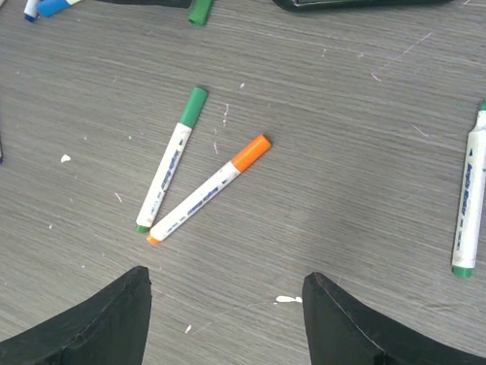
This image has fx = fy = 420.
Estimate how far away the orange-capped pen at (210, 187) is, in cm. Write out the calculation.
True span ≈ 12.3 cm
Endpoints: (149, 241), (267, 139)
Apparent span = √((267 - 149)² + (241 - 139)²) = 156 px
Distance from the camera = focal length × true span / apparent span = 420 × 12.3 / 156 = 33.1 cm
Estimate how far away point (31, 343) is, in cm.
8.2
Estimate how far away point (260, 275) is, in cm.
31.8
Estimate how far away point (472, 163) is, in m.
0.261
